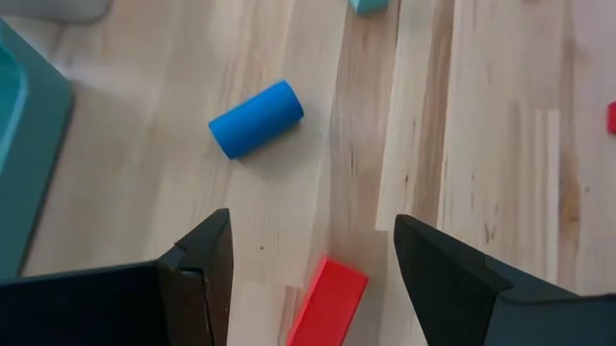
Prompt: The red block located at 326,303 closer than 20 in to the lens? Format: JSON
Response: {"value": true}

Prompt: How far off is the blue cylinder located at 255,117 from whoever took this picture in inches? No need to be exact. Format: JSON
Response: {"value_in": 8}

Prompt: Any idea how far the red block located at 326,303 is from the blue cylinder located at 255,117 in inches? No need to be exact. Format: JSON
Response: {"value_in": 5}

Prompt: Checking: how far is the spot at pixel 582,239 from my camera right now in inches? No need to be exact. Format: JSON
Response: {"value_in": 9}

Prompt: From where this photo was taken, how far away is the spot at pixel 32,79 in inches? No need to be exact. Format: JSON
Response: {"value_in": 7}

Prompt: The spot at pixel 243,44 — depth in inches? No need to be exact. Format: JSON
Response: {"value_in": 10}

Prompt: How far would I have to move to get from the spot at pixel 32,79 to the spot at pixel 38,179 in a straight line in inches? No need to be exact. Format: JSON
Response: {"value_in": 3}

